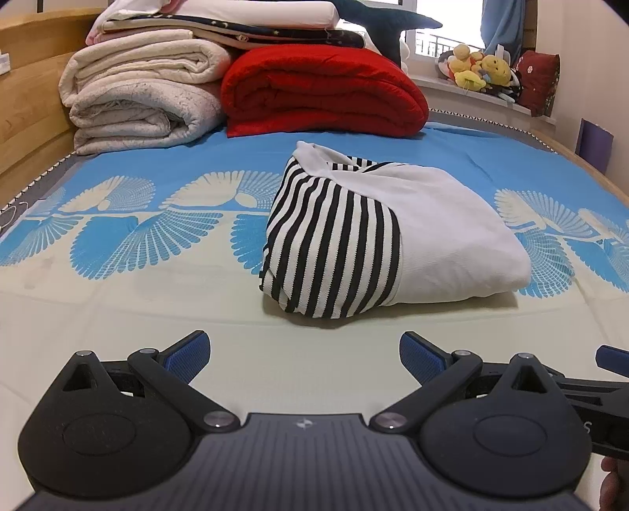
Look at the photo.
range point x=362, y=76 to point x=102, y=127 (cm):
82.9
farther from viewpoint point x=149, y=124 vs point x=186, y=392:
point x=149, y=124
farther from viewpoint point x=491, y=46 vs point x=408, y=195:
point x=491, y=46
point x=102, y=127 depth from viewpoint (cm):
71.7
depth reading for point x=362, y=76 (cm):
65.0
